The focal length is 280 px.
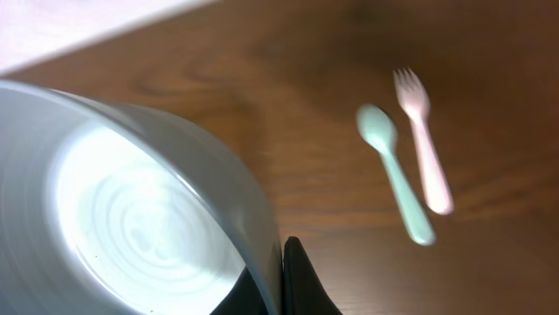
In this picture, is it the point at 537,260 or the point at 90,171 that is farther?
the point at 537,260

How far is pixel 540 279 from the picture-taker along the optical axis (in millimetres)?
263

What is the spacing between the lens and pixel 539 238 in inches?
10.50

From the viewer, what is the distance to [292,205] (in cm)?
34.0

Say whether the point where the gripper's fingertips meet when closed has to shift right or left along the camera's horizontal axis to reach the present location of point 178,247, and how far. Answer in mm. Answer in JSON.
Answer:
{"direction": "left", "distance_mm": 41}

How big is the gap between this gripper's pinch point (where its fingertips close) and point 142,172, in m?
0.06

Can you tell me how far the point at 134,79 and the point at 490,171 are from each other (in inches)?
18.96

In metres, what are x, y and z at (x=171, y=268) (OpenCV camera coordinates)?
(-0.045, 0.048, 0.121)

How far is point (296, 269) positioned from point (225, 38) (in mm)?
385

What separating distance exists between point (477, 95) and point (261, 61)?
253 millimetres

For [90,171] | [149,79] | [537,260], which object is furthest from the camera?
[149,79]

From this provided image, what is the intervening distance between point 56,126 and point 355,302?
312 millimetres

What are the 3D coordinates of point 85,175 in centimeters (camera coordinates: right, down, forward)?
(-7.9, 0.8, 11.6)

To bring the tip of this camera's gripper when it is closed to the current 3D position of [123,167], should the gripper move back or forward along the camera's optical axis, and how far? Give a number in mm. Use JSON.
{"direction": "forward", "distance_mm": 17}

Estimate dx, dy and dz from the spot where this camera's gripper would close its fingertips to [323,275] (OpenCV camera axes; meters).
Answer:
(0.053, 0.099, 0.225)

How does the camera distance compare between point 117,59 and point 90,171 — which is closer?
point 90,171

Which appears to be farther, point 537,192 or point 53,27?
point 53,27

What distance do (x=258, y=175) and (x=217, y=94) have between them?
0.417ft

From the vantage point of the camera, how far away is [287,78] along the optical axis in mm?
362

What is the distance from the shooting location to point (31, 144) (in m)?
0.11

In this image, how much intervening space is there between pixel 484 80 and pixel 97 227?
36.3 cm

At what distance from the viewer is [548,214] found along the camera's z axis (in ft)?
0.88

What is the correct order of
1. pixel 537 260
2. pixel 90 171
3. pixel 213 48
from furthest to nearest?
pixel 213 48 → pixel 537 260 → pixel 90 171

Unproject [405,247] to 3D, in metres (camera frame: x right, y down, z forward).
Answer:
(0.137, 0.096, 0.299)

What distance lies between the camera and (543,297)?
0.26m

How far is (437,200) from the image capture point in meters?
0.29

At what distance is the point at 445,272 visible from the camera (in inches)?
11.23
